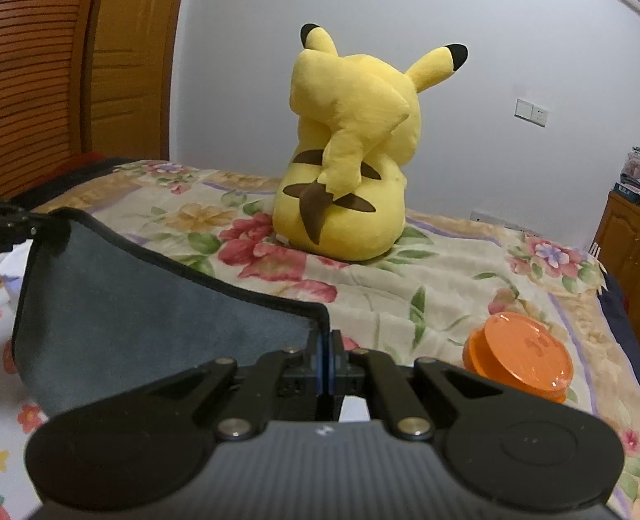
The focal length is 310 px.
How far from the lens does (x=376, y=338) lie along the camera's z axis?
36.8 centimetres

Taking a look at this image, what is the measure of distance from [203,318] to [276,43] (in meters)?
1.59

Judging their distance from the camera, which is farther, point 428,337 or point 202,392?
point 428,337

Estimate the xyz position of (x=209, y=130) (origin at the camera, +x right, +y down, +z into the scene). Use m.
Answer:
(-0.647, -0.761, 1.599)

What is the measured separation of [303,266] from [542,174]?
1.37 m

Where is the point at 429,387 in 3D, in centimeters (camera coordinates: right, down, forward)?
(2.9, 3.4, 7.4)

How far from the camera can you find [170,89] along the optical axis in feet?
4.90

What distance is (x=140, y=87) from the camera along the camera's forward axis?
50.63 inches

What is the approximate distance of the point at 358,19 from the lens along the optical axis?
111.4cm

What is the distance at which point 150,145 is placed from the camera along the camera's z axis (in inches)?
60.10

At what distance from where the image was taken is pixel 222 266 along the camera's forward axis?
468mm

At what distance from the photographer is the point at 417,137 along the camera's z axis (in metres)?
0.52

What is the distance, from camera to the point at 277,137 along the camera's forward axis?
151.4 cm

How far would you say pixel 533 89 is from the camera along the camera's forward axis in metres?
1.00

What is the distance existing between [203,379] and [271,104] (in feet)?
5.30

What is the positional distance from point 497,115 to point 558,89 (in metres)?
0.38

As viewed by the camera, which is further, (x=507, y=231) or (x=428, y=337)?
(x=507, y=231)

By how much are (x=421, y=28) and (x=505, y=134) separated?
24.97 inches

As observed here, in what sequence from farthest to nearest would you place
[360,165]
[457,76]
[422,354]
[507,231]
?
[457,76] > [507,231] > [360,165] > [422,354]

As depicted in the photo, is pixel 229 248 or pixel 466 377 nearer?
pixel 466 377

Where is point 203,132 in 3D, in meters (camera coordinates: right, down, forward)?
(-0.693, -0.755, 1.616)

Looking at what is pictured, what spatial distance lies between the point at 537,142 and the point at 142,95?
6.810 feet

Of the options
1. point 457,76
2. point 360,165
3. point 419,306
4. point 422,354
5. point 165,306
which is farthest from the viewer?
point 457,76
